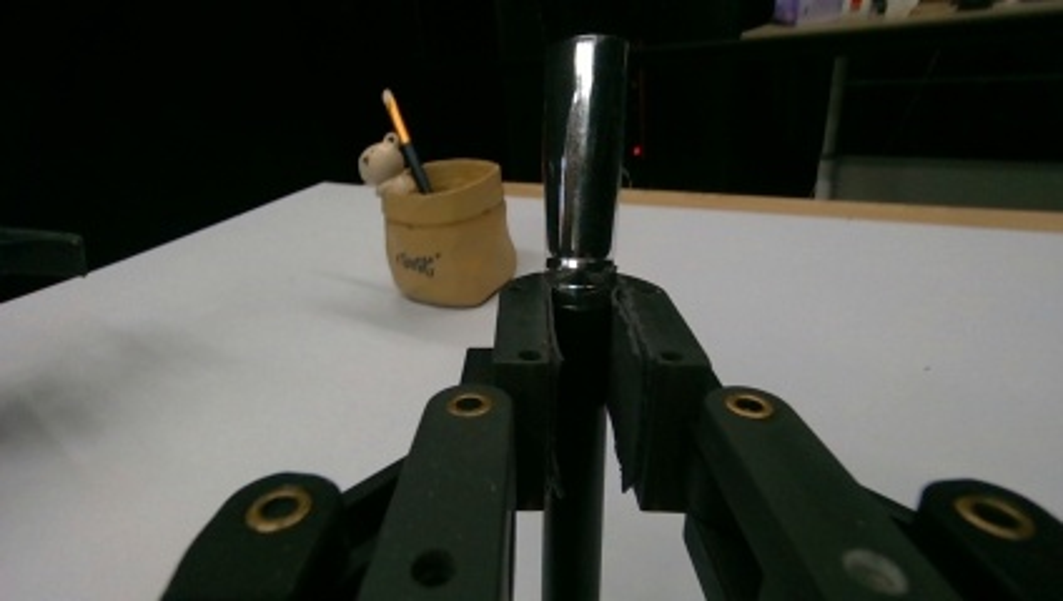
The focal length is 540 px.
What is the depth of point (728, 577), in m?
0.064
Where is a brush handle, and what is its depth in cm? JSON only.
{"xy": [414, 164], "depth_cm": 34.3}
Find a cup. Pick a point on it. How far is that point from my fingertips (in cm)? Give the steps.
Where the fingertips would meet: at (570, 318), depth ~ 11.0 cm
Cup: at (450, 231), depth ~ 31.9 cm
Forward = object depth - fingertip depth = 31.9 - 11.0 = 20.9 cm
Right of the fingertips ~ -5.3 cm
Down from the fingertips ~ -4.4 cm
Distance = sqrt(forward**2 + right**2 + down**2) = sqrt(20.9**2 + (-5.3)**2 + (-4.4)**2) = 22.0 cm
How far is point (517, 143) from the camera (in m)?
1.566
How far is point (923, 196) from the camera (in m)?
1.421
